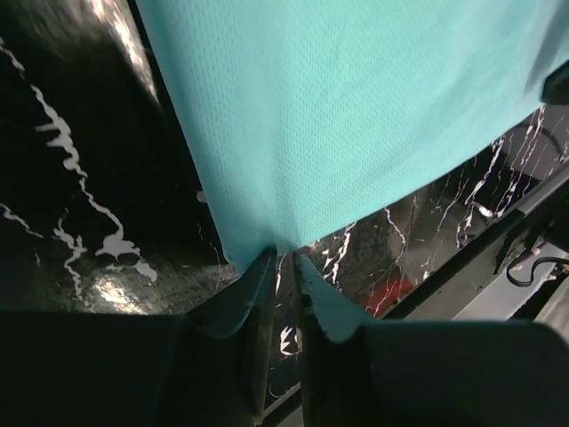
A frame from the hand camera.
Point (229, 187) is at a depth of 11cm.
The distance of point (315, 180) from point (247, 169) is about 3cm.
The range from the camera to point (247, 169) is 11cm.
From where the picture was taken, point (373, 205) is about 16cm away.
